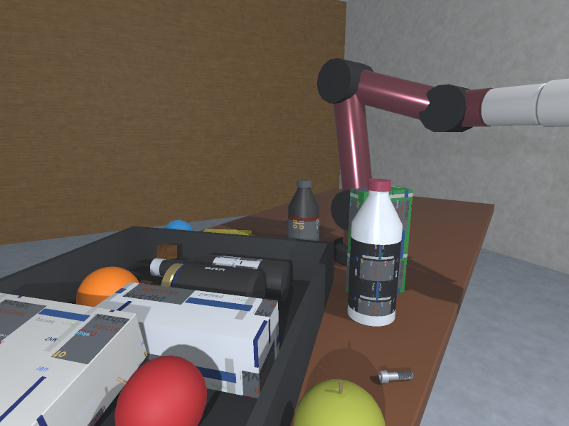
Q1. closest to cam between the cube at (166,251) and the box at (206,332)? Answer in JSON.
A1. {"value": "box"}

Q2. What's the distance to the bolt at (394,375) from the camera position? (in m) Round it. Answer in JSON.
A2. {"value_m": 0.37}

Q3. i need the depth for the bottle at (304,213)
(in m) Round it. Answer in JSON.
A3. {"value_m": 0.66}

